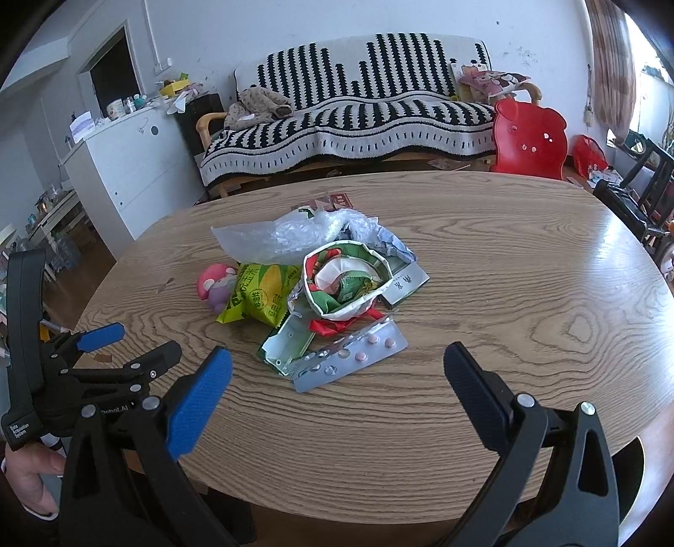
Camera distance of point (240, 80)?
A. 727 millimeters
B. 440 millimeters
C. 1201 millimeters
C. 1201 millimeters
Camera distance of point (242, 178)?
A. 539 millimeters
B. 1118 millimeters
B. 1118 millimeters
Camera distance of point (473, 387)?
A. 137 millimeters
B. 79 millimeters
B. 79 millimeters
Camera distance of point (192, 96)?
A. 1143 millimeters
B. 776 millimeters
A. 1143 millimeters
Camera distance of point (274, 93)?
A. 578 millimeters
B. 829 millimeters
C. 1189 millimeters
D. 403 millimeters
C. 1189 millimeters
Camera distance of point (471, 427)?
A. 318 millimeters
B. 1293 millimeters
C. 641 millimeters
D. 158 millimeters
D. 158 millimeters
